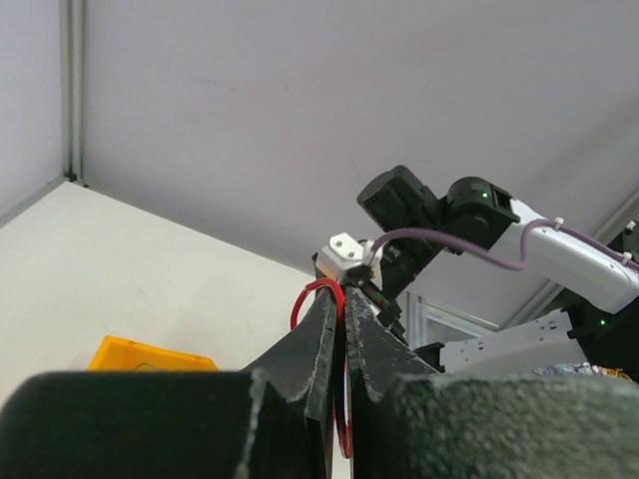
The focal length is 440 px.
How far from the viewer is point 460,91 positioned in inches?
28.33

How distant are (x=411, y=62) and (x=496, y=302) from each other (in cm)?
58.0

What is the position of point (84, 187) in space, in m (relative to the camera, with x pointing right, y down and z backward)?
(-0.505, -0.113, -0.967)

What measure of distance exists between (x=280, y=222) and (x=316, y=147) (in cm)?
19.2

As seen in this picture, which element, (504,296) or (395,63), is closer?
(395,63)

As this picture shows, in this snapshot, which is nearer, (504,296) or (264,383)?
(264,383)

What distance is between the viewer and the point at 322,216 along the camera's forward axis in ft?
2.976

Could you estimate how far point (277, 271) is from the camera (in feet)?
2.981

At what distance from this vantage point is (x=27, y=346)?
629 millimetres

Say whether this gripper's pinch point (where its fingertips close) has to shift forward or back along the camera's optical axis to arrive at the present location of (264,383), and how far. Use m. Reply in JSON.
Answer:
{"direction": "back", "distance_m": 0.112}

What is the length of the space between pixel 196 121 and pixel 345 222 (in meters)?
0.352

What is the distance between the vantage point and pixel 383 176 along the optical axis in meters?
0.522

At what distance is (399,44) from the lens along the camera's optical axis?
69.8cm

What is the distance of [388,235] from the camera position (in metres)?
0.479

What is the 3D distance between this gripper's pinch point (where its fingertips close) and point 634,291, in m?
0.446

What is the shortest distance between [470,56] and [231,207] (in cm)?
55.0

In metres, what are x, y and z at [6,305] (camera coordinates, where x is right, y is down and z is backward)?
(-0.460, 0.098, -0.665)

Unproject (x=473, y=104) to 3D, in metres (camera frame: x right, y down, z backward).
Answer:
(0.265, -0.232, -0.726)

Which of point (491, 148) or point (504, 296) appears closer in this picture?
point (491, 148)

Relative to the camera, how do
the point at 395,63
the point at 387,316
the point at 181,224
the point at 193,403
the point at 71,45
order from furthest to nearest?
the point at 181,224 > the point at 71,45 > the point at 395,63 > the point at 387,316 > the point at 193,403

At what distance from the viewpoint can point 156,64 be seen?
80.1cm

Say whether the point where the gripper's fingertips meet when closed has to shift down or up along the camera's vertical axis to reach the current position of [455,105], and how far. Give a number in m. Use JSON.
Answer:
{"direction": "up", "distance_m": 0.251}

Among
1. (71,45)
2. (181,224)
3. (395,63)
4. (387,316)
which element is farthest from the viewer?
(181,224)

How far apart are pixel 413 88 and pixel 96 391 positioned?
76.9cm

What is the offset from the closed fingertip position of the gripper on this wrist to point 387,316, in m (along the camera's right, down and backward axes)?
(0.065, 0.064, -0.315)

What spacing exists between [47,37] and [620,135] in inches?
38.31

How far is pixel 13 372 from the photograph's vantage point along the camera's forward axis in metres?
0.597
